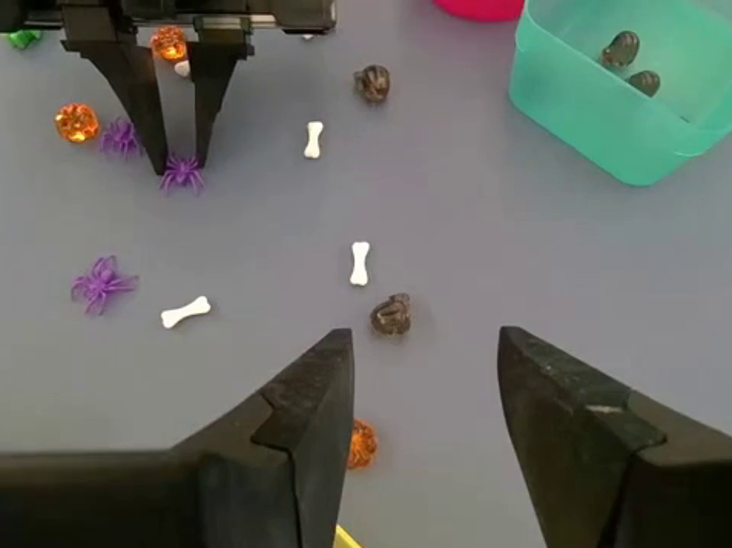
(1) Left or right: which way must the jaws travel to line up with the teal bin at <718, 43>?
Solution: right
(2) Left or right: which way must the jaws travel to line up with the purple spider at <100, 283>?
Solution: left
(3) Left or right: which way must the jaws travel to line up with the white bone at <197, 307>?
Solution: left
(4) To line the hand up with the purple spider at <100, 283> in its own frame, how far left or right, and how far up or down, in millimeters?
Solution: 160 mm left, then 42 mm down
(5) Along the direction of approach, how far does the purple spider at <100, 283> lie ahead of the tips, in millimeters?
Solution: 152 mm
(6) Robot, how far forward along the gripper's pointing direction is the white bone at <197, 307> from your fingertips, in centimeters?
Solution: 14.3 cm
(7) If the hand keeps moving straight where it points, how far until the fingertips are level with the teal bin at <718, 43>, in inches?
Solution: 11.4 in
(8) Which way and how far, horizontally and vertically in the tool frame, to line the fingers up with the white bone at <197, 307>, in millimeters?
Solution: 106 mm left, then 53 mm down
